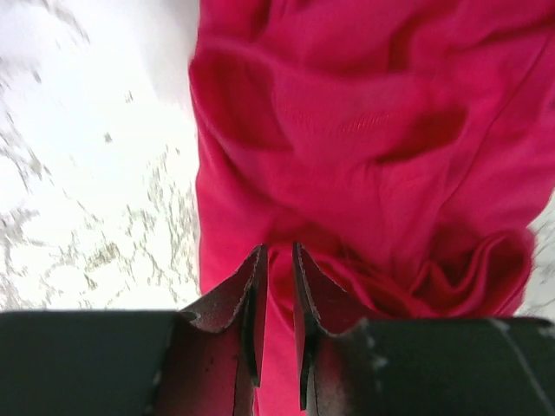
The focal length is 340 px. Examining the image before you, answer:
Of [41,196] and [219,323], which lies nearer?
[219,323]

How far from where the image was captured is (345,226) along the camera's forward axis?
17.1 cm

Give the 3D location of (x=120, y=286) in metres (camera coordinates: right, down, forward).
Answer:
(-0.098, 0.046, 0.203)

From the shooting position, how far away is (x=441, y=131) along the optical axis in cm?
14.8

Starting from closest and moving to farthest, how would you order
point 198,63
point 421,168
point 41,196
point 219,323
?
point 219,323
point 198,63
point 421,168
point 41,196

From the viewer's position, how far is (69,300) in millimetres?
205

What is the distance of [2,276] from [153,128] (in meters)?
0.129

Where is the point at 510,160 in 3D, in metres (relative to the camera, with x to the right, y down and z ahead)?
(0.110, -0.024, 0.162)

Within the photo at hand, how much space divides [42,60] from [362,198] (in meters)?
0.156

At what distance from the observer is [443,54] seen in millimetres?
139

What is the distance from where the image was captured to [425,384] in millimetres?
30

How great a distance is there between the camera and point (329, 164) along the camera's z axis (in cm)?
15.2

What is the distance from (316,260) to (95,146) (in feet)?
0.407

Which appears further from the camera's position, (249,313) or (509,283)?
(509,283)

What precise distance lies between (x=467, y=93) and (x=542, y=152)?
51 mm

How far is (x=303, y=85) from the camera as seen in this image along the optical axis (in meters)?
0.130

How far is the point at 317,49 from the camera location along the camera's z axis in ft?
0.411

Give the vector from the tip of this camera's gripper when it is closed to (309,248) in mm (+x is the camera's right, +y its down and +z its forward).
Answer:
(16, 2, 33)

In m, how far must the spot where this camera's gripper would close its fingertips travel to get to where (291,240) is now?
0.031

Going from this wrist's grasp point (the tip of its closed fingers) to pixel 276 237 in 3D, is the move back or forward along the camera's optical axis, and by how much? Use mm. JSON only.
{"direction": "forward", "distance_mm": 26}

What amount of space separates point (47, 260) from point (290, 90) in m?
0.166

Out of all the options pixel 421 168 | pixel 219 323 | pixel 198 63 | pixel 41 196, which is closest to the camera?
pixel 219 323

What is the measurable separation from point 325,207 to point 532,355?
13.7cm

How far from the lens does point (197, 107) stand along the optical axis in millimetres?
137

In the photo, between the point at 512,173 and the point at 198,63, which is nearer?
the point at 198,63

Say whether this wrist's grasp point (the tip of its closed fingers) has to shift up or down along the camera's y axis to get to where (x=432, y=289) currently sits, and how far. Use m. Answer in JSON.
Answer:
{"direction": "down", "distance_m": 0.023}

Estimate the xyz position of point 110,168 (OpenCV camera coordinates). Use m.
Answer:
(-0.087, -0.021, 0.170)
